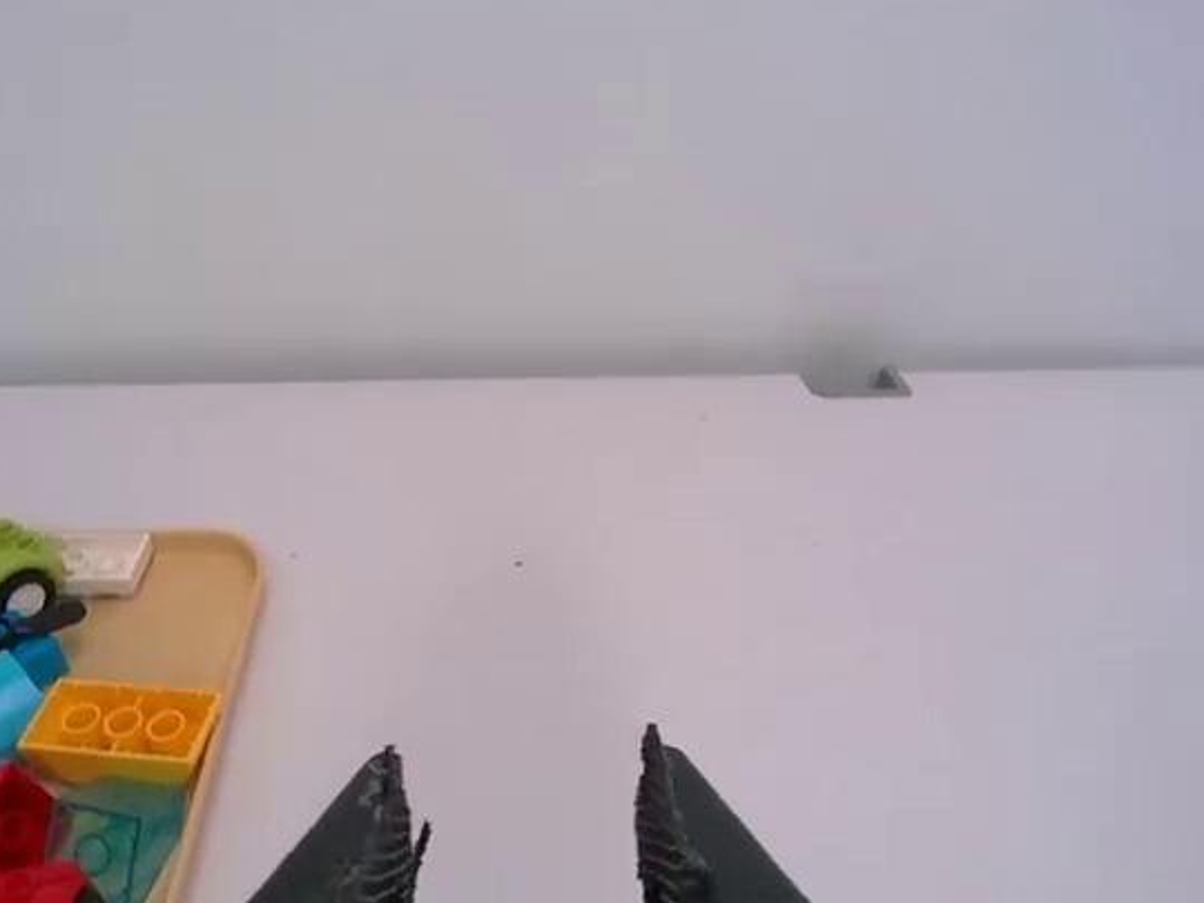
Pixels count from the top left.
I'd like the real length of the yellow block seen at x=92, y=730, please. (Unit: centimeters) Answer in JSON. Answer: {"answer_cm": 6.5}
How wide should I open the fingers to get around the yellow block seen at x=92, y=730 in centimeters? Answer in JSON. Answer: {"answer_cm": 3.4}
